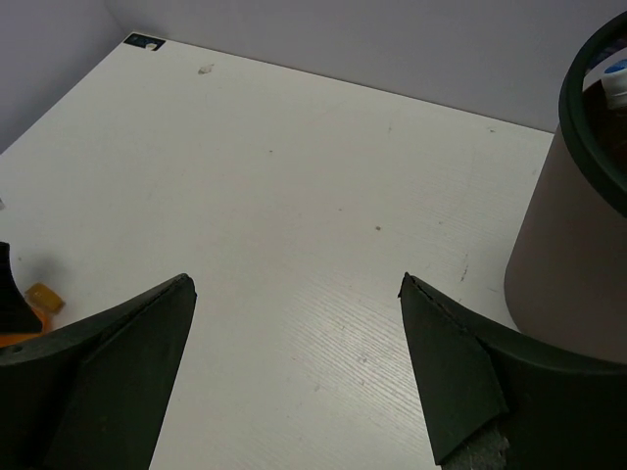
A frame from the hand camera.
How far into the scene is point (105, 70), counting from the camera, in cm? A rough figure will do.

78 centimetres

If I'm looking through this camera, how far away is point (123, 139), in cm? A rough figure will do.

65 centimetres

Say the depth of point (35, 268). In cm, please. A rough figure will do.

55 centimetres

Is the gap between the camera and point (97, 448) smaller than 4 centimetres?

No

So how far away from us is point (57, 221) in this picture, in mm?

591 millimetres

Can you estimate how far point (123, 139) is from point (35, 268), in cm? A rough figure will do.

25 centimetres

